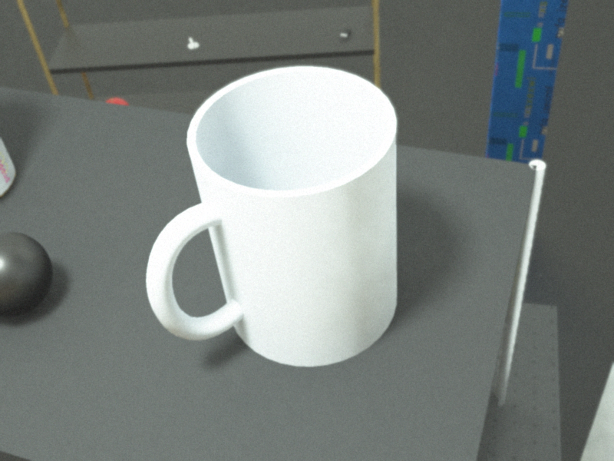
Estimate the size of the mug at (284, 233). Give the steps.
Actual size ≈ 13.4 cm
Endpoints: (255, 350), (327, 68)
Size in the image = √((327 - 255)² + (350 - 68)²) = 291 px
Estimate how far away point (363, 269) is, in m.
0.321
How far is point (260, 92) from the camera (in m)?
0.341
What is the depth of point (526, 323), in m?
0.666
